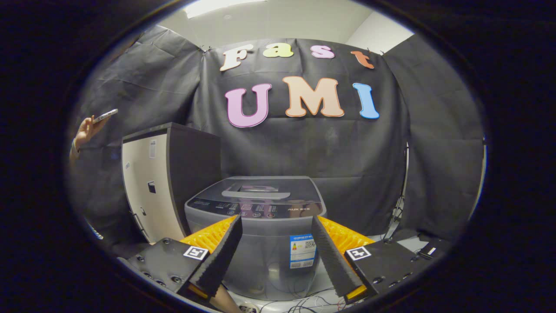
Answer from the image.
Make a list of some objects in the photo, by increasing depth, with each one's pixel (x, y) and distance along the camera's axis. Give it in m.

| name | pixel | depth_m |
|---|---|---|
| gray washing machine | [276, 257] | 0.299 |
| beige letter M | [325, 91] | 0.687 |
| blue letter I | [368, 111] | 0.690 |
| black curtain | [355, 160] | 0.721 |
| pink letter U | [236, 117] | 0.769 |

